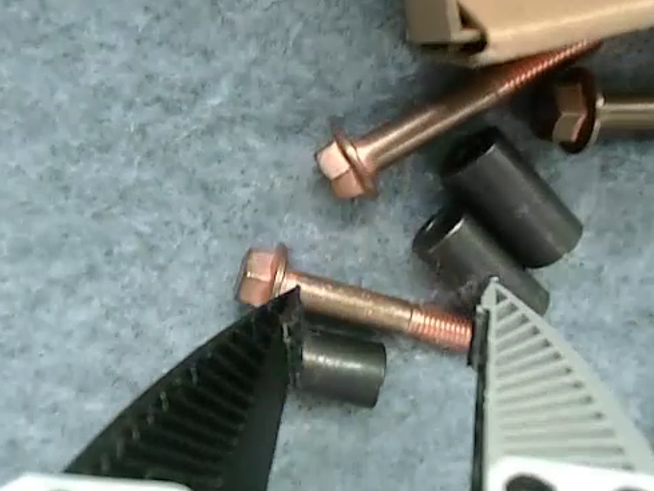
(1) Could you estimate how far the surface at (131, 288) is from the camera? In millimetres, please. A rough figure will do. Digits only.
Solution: 163
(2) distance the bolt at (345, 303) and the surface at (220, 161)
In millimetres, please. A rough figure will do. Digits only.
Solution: 48
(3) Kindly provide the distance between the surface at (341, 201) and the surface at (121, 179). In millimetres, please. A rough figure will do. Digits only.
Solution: 57
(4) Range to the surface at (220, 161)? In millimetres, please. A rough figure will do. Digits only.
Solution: 153
